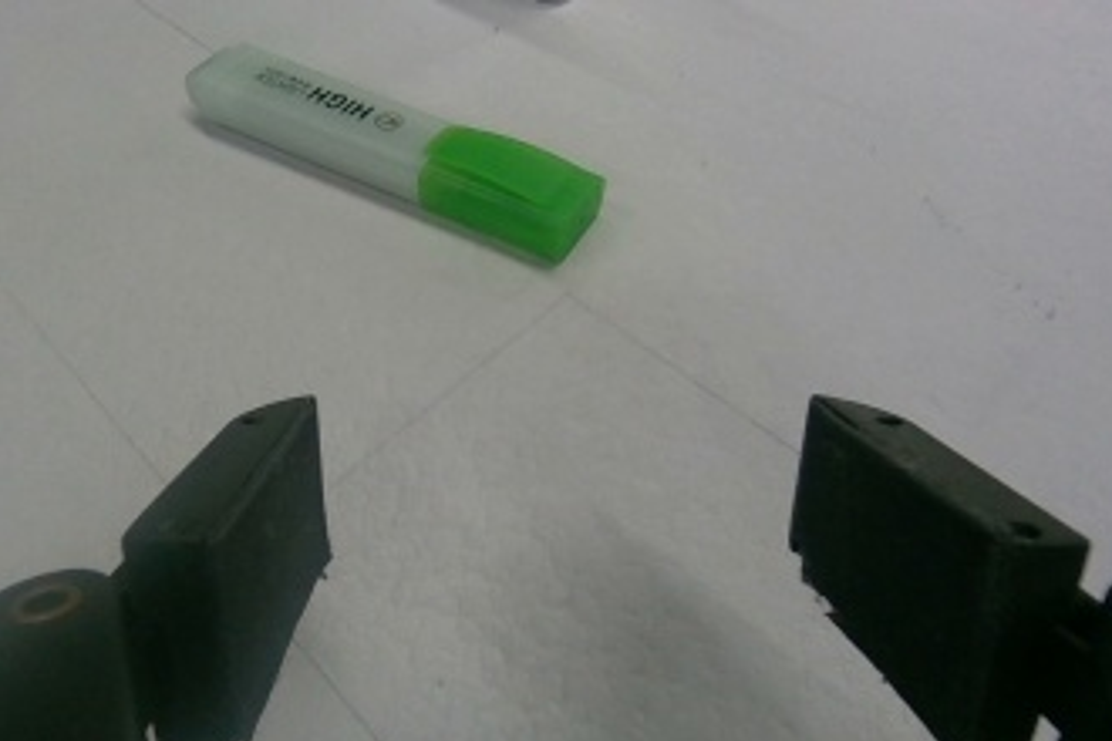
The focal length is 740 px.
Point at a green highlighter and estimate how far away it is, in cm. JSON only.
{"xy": [493, 183], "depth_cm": 17.2}
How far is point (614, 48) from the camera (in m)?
0.228
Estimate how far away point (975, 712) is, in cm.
6.9
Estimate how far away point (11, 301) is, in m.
0.174
